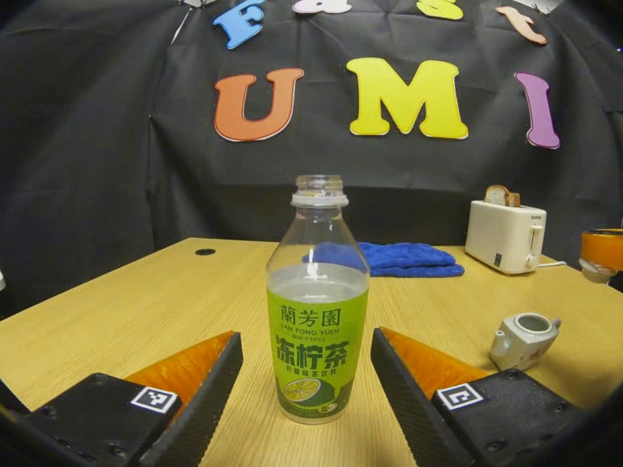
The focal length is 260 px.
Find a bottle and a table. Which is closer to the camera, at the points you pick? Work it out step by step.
Bottle: at (317, 301), depth ≈ 12.7 cm
Table: at (142, 315), depth ≈ 32.0 cm
Depths: 12.7 < 32.0
Closer: bottle
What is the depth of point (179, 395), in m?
0.077
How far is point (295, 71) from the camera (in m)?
0.718
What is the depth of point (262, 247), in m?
0.757
